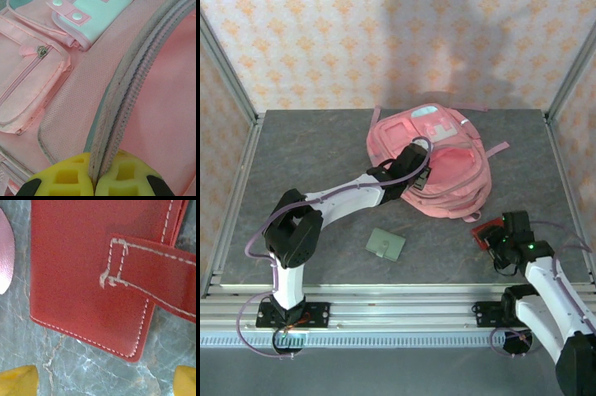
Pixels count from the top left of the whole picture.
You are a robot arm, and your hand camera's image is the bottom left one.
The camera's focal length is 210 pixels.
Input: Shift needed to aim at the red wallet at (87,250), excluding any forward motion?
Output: 0.9 cm left / 4.9 cm up
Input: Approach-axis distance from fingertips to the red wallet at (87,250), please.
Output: 2.9 cm
